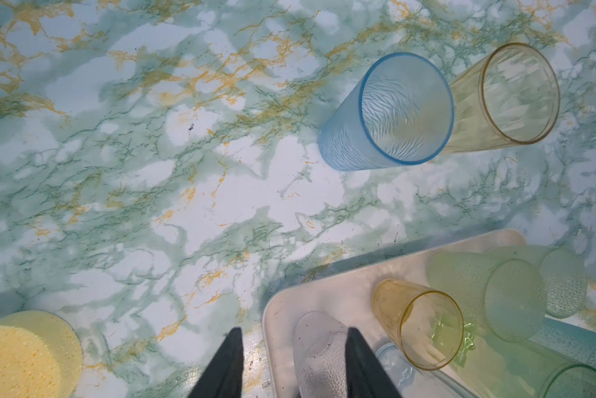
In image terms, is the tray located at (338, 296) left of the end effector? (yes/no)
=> No
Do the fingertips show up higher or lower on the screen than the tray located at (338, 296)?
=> Lower
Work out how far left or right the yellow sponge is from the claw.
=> 10.0 inches to the left
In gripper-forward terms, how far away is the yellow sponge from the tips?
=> 3.3 inches
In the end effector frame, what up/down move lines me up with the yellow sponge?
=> 6.2 inches down
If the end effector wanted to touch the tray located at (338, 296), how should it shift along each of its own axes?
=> 2.4 inches to the right / 6.8 inches down / 7.0 inches forward
